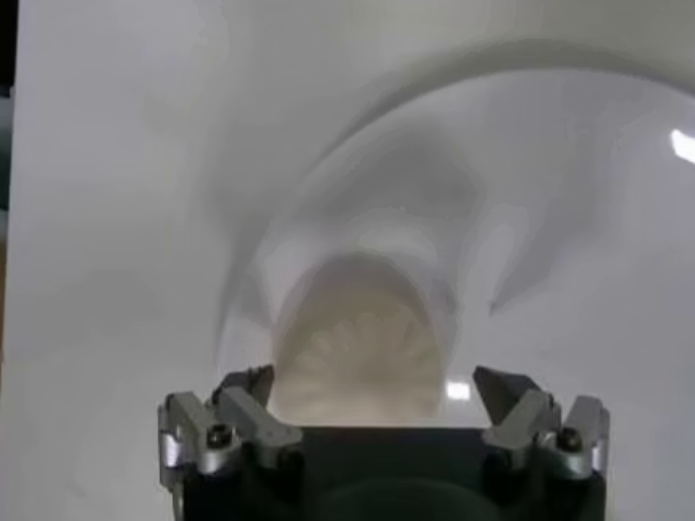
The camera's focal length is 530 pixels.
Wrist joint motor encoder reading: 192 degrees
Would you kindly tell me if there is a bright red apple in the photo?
No, there is no bright red apple in the photo.
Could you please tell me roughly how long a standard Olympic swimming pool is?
50 metres
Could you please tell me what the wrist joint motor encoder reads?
192 degrees
distance from camera to the point at (x=305, y=81)? (Unit: inches)
10.6 inches.
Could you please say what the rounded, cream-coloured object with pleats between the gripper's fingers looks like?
It looks like a baozi, a pleated steamed bun.
Need depth of the baozi at (x=353, y=352) from the camera. (Unit: inches)
9.1 inches.
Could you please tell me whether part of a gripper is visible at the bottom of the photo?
Yes, part of a gripper is visible there.
distance camera the point at (x=31, y=195)
(Unit: inches)
10.8 inches.
